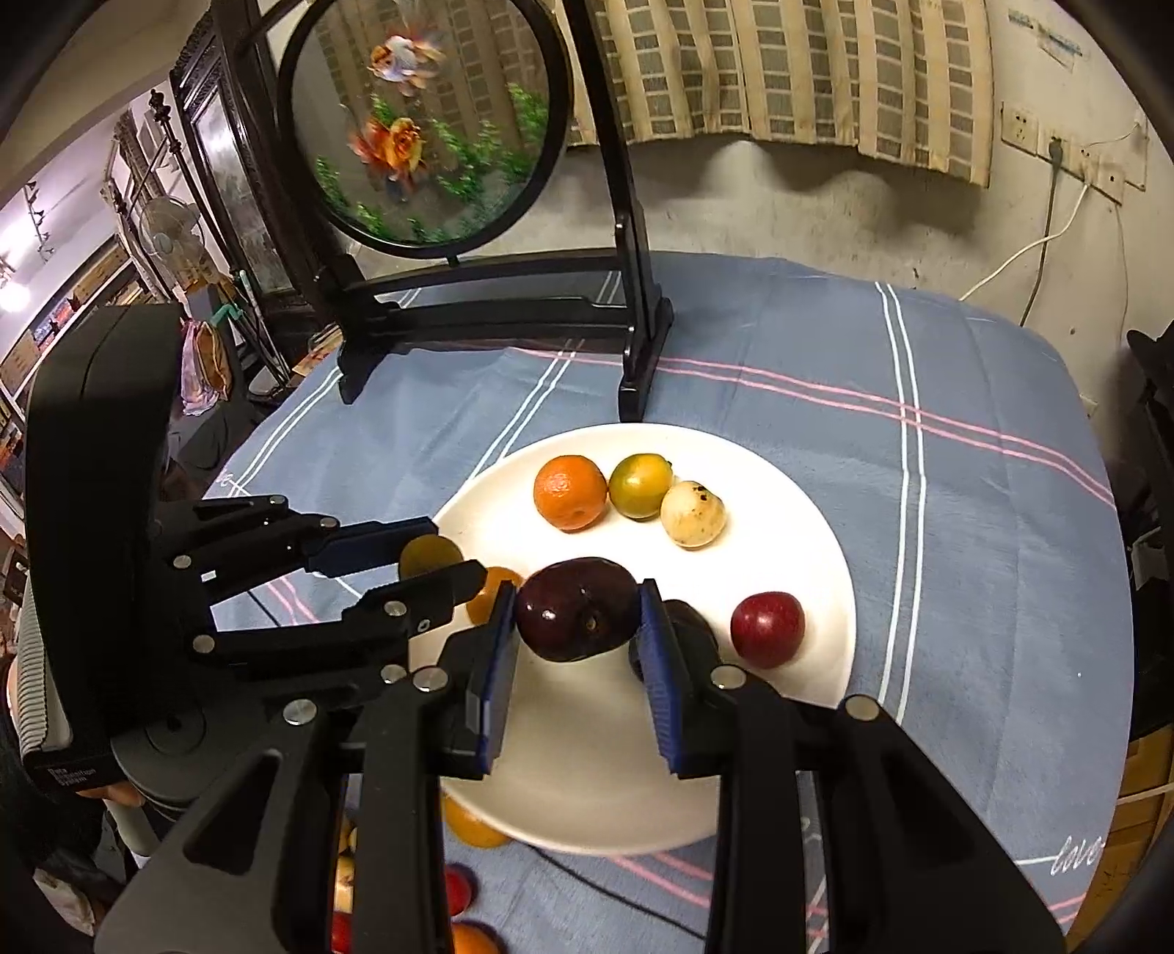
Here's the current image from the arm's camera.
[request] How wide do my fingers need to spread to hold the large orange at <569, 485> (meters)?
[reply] Best guess: 0.044 meters.
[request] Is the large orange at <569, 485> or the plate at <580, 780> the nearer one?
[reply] The plate, it seems.
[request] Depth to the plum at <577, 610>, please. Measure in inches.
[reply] 4.1 inches, roughly.
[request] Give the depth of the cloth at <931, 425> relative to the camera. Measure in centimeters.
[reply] The depth is 25.6 centimeters.
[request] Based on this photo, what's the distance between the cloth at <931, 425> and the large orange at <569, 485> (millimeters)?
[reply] Roughly 268 millimeters in a straight line.
